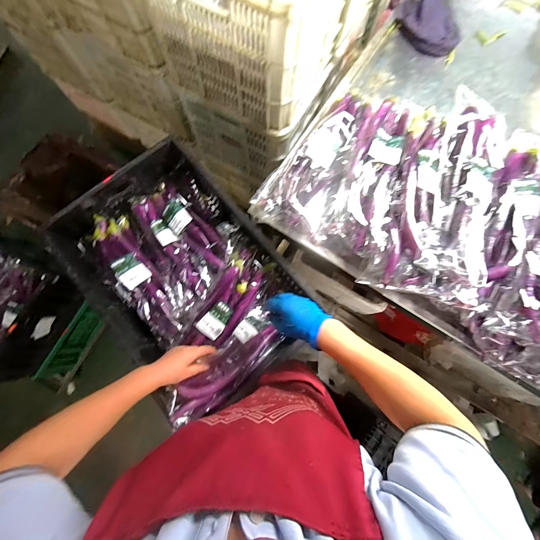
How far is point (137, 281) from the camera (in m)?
0.620
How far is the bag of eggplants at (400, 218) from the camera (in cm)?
49.5
